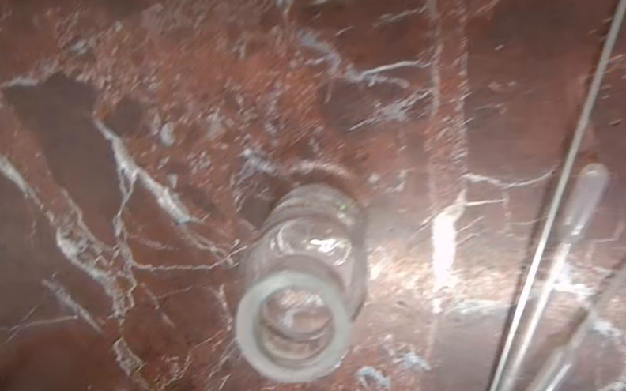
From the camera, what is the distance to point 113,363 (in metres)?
0.269

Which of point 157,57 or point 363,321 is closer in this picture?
point 157,57

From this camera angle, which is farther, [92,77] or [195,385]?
[195,385]

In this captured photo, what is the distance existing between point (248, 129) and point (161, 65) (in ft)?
0.141

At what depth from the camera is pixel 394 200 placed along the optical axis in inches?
9.31

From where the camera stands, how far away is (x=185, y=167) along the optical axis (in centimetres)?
24.2

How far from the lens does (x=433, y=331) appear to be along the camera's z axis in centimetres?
25.1

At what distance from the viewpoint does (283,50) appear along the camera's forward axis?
0.737 ft

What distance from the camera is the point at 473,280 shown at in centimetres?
24.3

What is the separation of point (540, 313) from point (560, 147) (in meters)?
0.075

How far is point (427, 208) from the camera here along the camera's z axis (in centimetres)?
23.6

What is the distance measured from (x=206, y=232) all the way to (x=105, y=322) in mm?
61

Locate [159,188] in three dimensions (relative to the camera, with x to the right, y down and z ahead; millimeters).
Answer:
(-64, -4, 245)

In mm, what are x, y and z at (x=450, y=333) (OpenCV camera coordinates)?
(66, 60, 250)

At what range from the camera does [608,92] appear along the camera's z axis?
215mm

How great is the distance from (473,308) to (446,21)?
4.87 inches

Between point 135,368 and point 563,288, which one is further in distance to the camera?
point 135,368

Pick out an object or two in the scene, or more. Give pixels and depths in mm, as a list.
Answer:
- upright jar (299, 297): 174 mm
